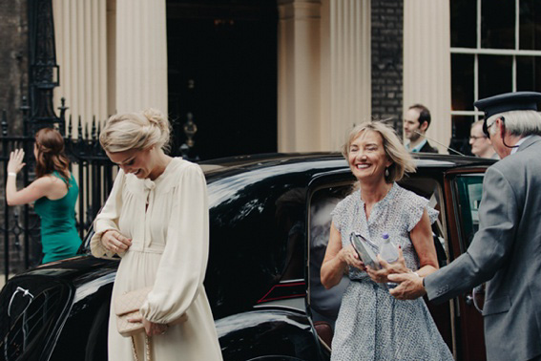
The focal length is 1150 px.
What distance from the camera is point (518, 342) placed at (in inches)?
170

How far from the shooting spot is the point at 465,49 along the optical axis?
607 inches

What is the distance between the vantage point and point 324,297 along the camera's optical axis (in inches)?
206

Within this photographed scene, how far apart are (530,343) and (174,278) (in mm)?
1333

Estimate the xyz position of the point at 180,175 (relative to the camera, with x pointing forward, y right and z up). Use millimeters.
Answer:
(4316, -336, 20)

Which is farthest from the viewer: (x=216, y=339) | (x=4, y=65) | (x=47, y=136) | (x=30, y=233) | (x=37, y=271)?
(x=4, y=65)

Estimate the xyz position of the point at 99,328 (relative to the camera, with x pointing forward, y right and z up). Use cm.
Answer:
(465, -69, -60)

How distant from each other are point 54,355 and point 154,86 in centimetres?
684

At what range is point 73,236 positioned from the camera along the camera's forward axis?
7661 mm

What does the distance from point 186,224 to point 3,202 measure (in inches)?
343

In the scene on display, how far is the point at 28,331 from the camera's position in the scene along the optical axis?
4.83m

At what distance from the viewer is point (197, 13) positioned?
14464 mm

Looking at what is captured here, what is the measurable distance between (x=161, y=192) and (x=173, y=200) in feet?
0.20

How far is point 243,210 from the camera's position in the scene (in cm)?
500

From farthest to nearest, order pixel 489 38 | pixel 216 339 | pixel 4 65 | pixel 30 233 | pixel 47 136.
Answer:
pixel 489 38
pixel 4 65
pixel 30 233
pixel 47 136
pixel 216 339

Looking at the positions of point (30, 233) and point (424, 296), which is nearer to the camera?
point (424, 296)

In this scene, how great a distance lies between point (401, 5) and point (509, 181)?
10.7 metres

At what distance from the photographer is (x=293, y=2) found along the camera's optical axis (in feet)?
47.5

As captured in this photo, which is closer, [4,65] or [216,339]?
[216,339]

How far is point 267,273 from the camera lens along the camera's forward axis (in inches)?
196

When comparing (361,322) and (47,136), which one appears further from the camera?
(47,136)

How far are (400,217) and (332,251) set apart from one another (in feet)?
1.04

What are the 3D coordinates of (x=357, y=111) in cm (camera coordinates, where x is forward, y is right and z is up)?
(1433, 107, 86)
